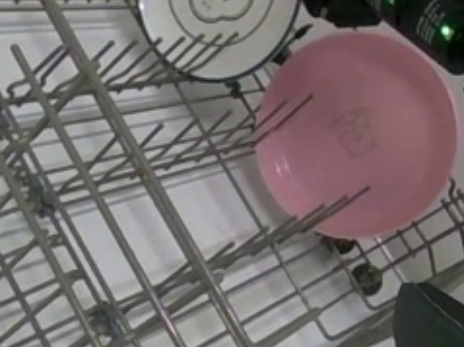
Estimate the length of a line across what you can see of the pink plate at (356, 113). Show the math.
True size ≈ 19.0 cm
Edges: (259, 134), (457, 134)
Size in pixels = 457 - 259 = 198 px
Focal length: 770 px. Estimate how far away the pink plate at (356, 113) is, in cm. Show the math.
Distance = focal length · true size / size in pixels = 770 · 19.0 / 198 = 73.9 cm
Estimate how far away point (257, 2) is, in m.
0.70
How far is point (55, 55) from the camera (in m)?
0.67
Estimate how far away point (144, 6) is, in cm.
75.3
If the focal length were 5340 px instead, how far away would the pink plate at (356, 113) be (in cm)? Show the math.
Distance = focal length · true size / size in pixels = 5340 · 19.0 / 198 = 512.4 cm
